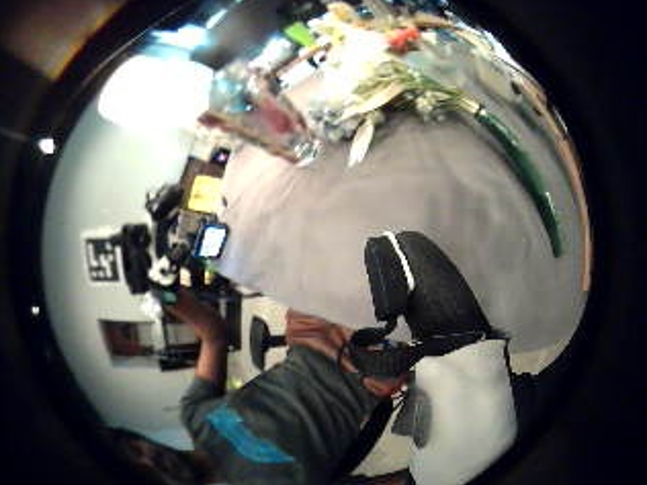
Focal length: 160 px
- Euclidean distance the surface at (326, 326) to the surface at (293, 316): 5.3 inches.
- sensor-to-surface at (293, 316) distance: 20.3 inches.
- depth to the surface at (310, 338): 16.8 inches.
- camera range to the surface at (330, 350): 15.2 inches.
